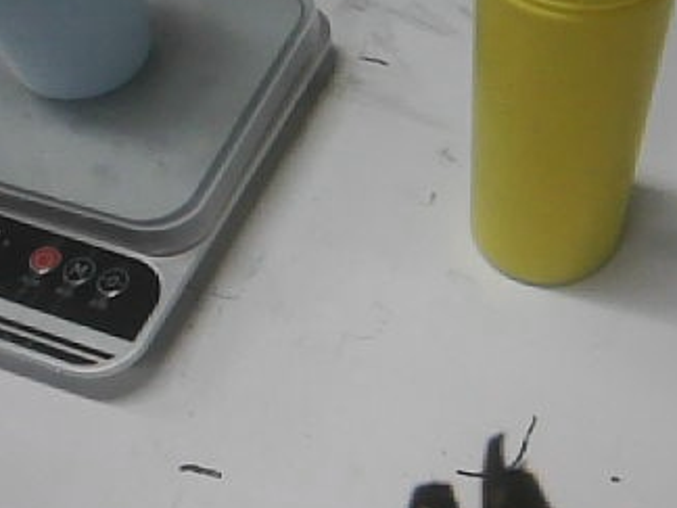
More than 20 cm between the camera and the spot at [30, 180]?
yes

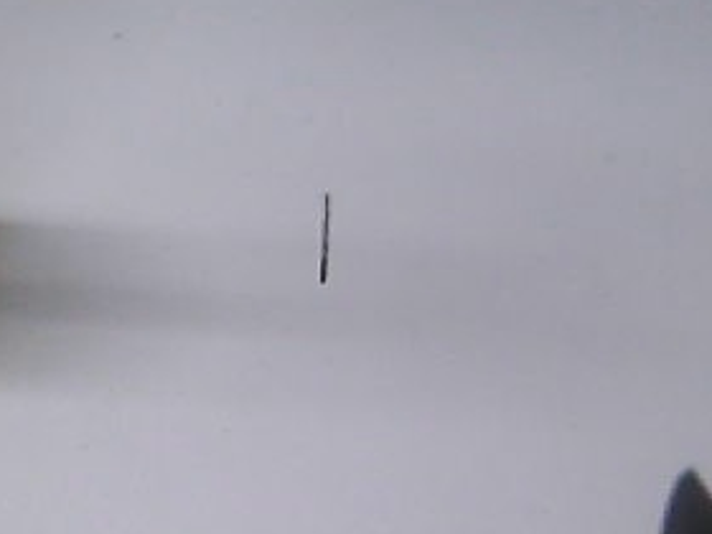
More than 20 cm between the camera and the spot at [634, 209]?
yes

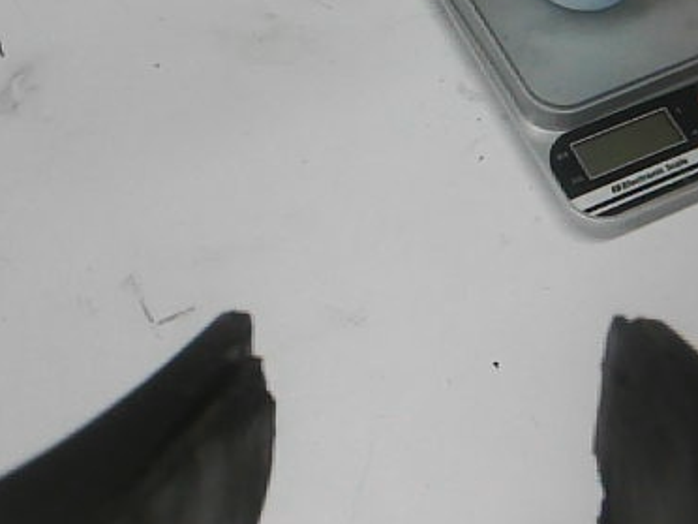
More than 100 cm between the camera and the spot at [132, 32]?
no

